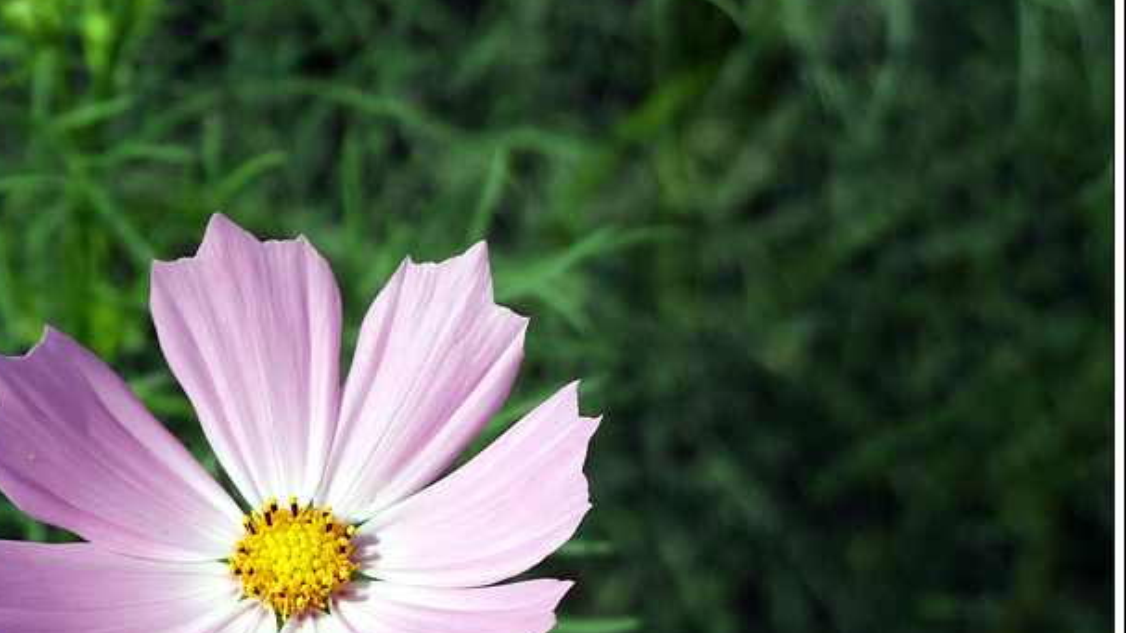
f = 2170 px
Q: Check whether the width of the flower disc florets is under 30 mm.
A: yes
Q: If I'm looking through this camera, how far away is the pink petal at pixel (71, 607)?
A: It's roughly 248 mm from the lens.
